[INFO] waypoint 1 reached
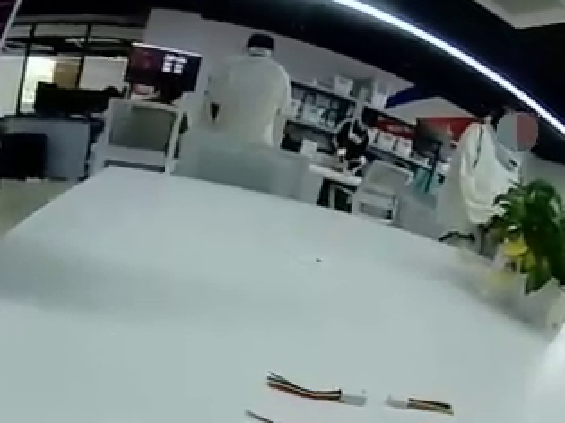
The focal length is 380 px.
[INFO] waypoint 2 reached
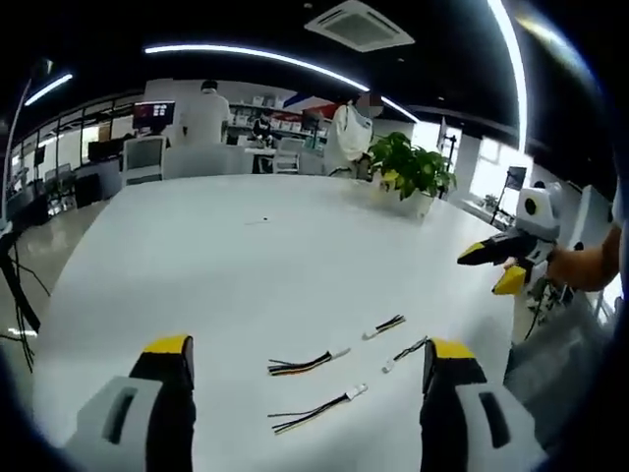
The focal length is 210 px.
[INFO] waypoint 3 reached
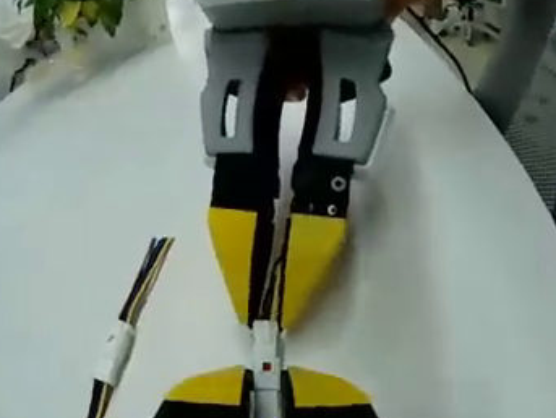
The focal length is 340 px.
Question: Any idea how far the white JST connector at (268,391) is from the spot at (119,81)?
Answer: About 0.54m

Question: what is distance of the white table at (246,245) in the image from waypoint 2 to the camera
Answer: About 0.38m

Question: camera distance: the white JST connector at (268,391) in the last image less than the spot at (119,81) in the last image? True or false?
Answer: True

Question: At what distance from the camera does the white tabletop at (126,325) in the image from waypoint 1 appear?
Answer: About 0.32m

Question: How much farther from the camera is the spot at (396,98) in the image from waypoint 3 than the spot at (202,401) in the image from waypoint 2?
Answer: 0.16m

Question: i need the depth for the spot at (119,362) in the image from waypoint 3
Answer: About 0.14m

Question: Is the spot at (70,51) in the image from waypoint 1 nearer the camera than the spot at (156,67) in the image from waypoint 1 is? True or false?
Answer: False

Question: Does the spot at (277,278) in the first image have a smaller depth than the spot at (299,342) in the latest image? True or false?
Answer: False

